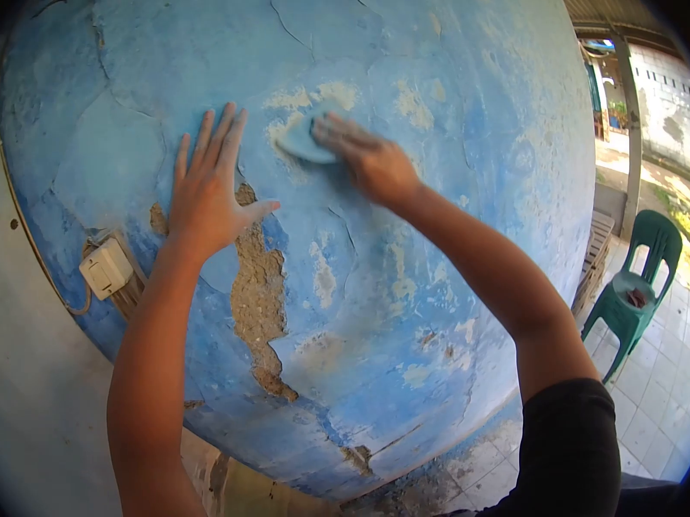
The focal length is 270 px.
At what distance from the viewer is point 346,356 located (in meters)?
0.50

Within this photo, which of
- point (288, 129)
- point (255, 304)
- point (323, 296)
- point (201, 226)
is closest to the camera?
point (201, 226)

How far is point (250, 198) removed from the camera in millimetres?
326

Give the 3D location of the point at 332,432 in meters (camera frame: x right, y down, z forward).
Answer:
(-0.029, 0.460, 0.592)

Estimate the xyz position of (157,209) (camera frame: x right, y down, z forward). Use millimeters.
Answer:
(-241, -66, 277)

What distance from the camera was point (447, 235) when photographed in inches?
11.96

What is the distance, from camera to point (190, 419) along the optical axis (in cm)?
41.2

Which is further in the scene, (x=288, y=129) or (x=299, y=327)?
(x=299, y=327)

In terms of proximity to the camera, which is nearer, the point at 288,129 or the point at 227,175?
the point at 227,175

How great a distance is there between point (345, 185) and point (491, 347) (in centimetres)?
72.0

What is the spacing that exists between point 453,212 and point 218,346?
15.83 inches

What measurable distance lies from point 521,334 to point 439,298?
11.22 inches

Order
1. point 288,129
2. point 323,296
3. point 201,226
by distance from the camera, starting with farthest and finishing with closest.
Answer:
point 323,296 → point 288,129 → point 201,226

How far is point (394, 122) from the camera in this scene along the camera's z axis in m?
0.36

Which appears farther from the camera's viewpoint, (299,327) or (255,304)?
(299,327)

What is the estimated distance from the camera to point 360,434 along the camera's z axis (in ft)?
2.14

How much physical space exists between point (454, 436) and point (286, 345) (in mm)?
1173

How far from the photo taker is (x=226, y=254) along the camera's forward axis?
33.8cm

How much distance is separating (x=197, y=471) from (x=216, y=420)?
0.14 m

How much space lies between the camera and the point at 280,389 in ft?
1.52

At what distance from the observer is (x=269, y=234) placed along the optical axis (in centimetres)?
35.4

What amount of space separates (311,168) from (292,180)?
0.03 m

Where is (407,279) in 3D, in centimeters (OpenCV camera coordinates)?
(11.6, 3.9, 48.1)
